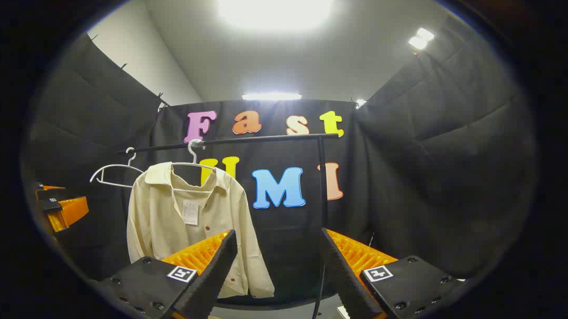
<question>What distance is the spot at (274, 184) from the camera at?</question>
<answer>105.4 cm</answer>
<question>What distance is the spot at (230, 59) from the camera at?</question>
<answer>202.7 cm</answer>
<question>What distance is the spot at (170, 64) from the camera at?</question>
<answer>172.6 cm</answer>
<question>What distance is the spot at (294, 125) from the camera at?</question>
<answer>124.6 cm</answer>
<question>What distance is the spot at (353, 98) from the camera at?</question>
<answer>145.8 cm</answer>
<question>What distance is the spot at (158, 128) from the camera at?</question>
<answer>108.8 cm</answer>
